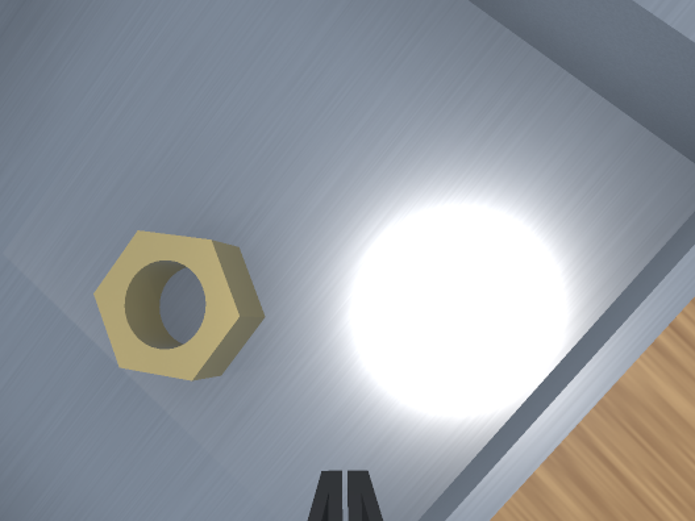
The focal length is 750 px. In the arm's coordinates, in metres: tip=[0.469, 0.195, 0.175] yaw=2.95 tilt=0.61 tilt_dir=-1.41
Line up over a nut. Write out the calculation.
Nut: pixel (141, 300)
Where the gripper would land, going straight down: (434, 416)
Gap right in the picture ~ -0.083 m
Gap up in the picture ~ 0.033 m
Picture right, in the arm's axes = (cos(yaw), sin(yaw)) = (cos(2.95), sin(2.95)) = (-0.982, 0.190)
Picture up, in the arm's axes = (-sin(yaw), cos(yaw)) = (-0.190, -0.982)
Move = gap right * picture right + gap up * picture up = -0.083 * (-0.982, 0.190) + 0.033 * (-0.190, -0.982) = (0.075, -0.048) m
Goal = tip + move = (0.469, 0.195) + (0.075, -0.048) = (0.544, 0.147) m
Length of the move = sqrt(0.075**2 + (-0.048)**2) = 0.089 m
Lined up to begin with (within 0.02 m)? 0.089 >= 0.02, so no
